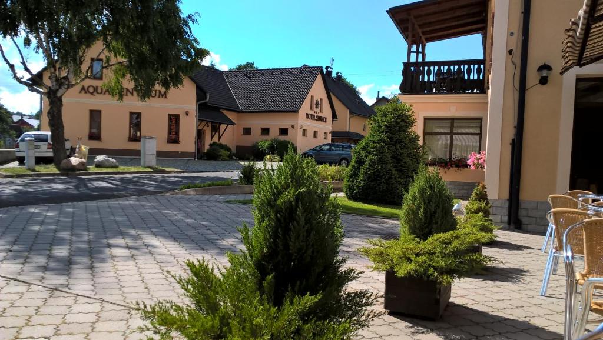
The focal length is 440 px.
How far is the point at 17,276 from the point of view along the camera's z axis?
14.6 feet

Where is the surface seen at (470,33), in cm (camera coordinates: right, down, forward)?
(665, -537, 1716)

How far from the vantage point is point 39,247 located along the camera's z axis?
5723 mm

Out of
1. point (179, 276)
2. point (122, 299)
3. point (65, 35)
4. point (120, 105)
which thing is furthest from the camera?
point (120, 105)

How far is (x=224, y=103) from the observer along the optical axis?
3438 centimetres

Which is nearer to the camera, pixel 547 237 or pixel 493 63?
pixel 547 237

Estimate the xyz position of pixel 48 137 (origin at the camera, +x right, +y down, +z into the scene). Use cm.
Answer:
(-1252, -162, 2155)

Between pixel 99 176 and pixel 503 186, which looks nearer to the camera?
pixel 503 186

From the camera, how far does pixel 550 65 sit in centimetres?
875

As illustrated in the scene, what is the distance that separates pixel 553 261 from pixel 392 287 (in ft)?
7.26

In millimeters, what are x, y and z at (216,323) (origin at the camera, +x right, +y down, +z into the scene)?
(-409, 745, 2105)

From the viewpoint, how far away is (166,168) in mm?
21359

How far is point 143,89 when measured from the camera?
19.6m

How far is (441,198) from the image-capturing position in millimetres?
4484

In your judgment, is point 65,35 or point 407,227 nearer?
point 407,227

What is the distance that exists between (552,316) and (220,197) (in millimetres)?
9773

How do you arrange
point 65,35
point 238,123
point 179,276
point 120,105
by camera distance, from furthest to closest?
1. point 238,123
2. point 120,105
3. point 65,35
4. point 179,276

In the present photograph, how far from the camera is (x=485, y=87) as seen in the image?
13.4 metres

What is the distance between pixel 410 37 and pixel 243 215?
8.25 meters

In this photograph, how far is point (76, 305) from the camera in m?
3.76

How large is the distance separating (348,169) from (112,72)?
1529 cm

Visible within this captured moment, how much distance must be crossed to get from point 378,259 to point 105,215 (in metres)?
6.74

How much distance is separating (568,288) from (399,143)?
28.2 feet
